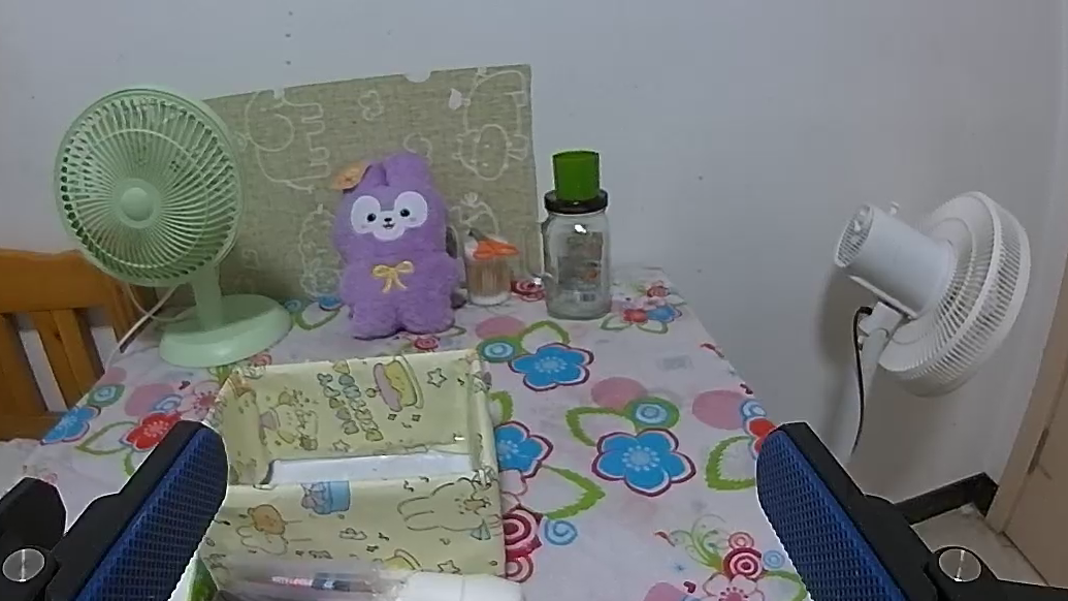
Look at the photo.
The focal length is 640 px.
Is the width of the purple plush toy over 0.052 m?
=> yep
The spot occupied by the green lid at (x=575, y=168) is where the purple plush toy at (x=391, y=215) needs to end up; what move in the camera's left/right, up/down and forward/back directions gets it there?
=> 0.206 m to the right, 0.047 m up, 0.056 m back
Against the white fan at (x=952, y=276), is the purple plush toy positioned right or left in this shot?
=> left
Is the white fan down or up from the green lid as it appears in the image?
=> down
